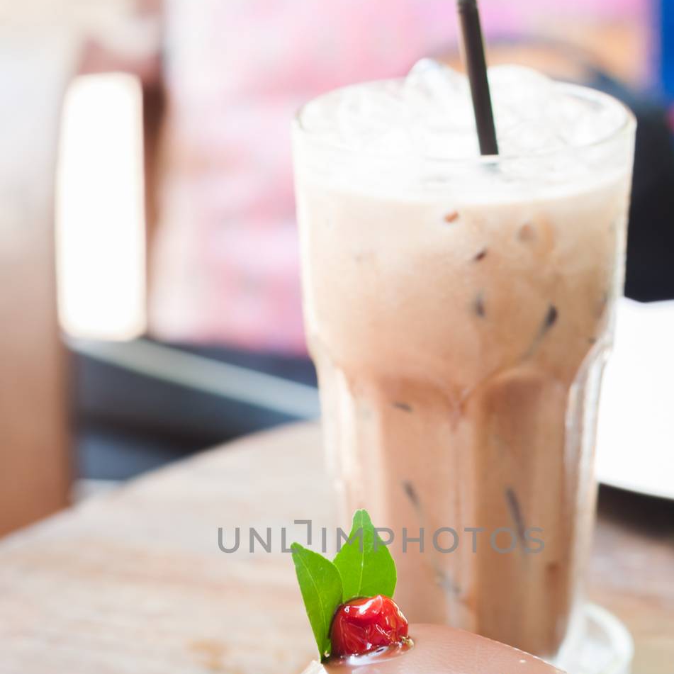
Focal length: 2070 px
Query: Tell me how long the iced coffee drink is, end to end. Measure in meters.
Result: 0.144
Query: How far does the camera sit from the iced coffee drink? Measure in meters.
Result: 0.514
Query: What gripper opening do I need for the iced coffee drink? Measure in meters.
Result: 0.078
